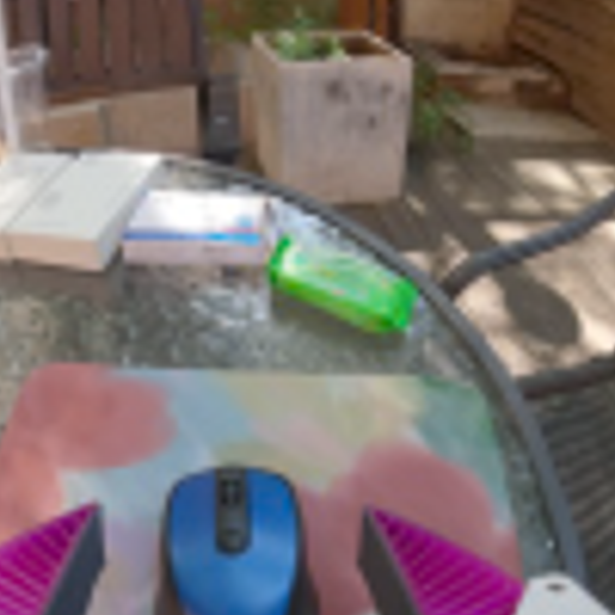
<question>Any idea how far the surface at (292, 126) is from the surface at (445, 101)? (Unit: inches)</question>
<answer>56.2 in</answer>
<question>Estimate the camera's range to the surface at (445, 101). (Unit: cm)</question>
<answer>262.1 cm</answer>
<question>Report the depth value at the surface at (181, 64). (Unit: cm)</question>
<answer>99.8 cm</answer>
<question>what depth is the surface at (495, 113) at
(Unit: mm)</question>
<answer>2587 mm</answer>
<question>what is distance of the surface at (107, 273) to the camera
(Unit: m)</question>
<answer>0.346 m</answer>
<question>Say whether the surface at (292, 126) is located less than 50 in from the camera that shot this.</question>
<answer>no</answer>
